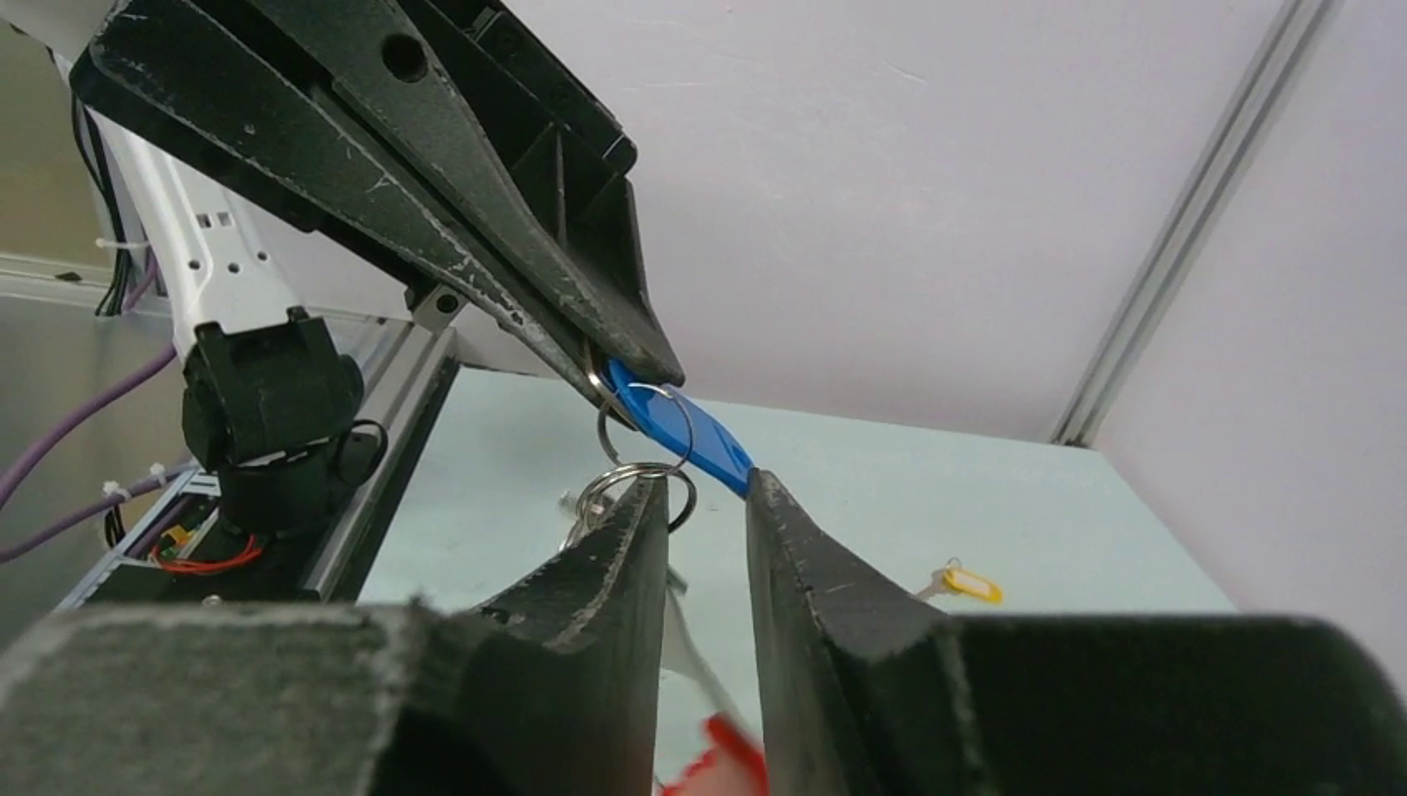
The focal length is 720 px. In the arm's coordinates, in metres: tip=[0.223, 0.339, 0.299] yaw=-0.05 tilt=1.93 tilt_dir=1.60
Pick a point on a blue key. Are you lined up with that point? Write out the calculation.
Blue key: at (681, 428)
Going straight down, the gripper lands at: (706, 482)
Error right in the picture: about -0.008 m
Error up in the picture: about -0.006 m (as if seen from straight overhead; perspective puts the point's pixel above the landing spot)
Picture right, in the arm's axes = (cos(yaw), sin(yaw)) = (cos(-0.05), sin(-0.05)) = (0.999, -0.050)
Picture up, in the arm's axes = (-sin(yaw), cos(yaw)) = (0.050, 0.999)
Move = error right * picture right + error up * picture up = -0.008 * (0.999, -0.050) + (-0.006) * (0.050, 0.999) = (-0.008, -0.006) m
Goal = tip + move = (0.223, 0.339) + (-0.008, -0.006) = (0.215, 0.333) m
Length of the move = sqrt((-0.008)^2 + (-0.006)^2) = 0.010 m
Lined up (within 0.02 m)? 0.010 < 0.02, so yes
